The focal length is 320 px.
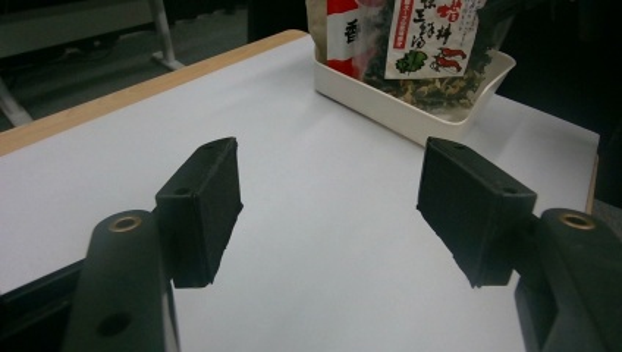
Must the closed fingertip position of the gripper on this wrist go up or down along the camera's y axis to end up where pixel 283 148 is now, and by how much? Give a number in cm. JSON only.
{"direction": "up", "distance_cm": 2.8}

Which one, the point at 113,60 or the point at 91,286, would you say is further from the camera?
the point at 113,60

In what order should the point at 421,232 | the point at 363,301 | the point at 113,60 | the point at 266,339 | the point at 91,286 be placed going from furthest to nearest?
1. the point at 113,60
2. the point at 421,232
3. the point at 363,301
4. the point at 266,339
5. the point at 91,286

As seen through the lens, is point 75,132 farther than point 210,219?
Yes

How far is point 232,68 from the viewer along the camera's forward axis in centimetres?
50.7

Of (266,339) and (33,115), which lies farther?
(33,115)

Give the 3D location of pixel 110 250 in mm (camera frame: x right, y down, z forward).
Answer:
(-40, 15, 64)

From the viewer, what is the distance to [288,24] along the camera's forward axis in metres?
1.385

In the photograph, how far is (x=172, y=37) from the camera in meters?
2.044

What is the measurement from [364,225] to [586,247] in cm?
24.6

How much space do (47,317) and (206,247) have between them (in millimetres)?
32

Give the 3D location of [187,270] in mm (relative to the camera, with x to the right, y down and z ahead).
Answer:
(-31, 24, 80)

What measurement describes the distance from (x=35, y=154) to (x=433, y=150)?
402 millimetres

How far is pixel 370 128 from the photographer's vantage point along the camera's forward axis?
421 mm

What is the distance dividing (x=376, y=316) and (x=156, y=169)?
25.7cm

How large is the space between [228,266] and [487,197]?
0.226 meters

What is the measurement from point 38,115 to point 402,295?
1.755 meters

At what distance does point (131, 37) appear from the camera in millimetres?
2019

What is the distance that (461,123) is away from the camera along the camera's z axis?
1.136ft

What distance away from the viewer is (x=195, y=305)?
0.236m

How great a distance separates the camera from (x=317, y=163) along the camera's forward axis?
362 millimetres

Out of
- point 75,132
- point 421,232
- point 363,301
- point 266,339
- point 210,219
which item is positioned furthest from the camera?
point 75,132

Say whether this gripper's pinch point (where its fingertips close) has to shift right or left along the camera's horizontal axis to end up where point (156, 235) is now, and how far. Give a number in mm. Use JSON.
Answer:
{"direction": "left", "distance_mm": 38}

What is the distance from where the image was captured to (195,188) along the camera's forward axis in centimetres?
7.6

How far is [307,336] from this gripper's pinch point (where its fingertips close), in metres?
0.170

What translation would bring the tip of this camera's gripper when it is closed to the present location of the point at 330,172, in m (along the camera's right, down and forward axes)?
(0.017, 0.000, 0.246)

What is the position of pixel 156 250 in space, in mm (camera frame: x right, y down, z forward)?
(-31, 15, 64)
